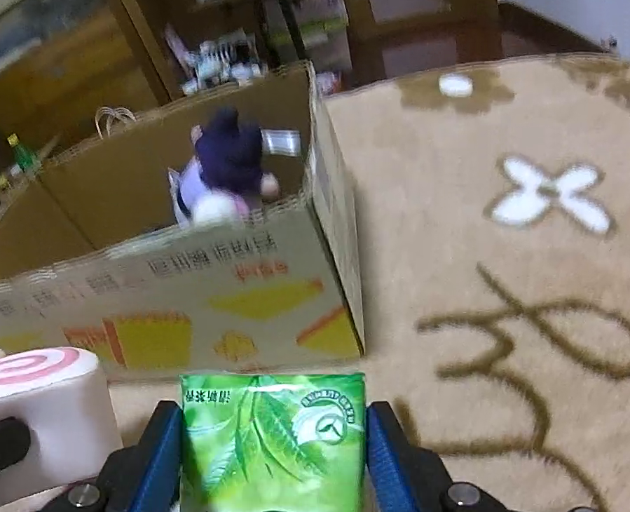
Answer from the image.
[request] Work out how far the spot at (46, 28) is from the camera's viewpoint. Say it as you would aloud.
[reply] one hundred eleven centimetres
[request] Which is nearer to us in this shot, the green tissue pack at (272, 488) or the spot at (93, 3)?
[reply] the green tissue pack at (272, 488)
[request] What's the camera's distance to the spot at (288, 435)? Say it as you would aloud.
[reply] ten centimetres
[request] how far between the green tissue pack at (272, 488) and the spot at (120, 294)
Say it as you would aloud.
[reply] thirteen centimetres
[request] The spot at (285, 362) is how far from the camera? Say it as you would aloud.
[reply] twenty-three centimetres
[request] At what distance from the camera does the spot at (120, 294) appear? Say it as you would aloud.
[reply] nineteen centimetres
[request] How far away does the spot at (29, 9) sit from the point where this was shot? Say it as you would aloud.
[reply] one hundred four centimetres
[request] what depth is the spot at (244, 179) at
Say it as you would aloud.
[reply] twenty-six centimetres
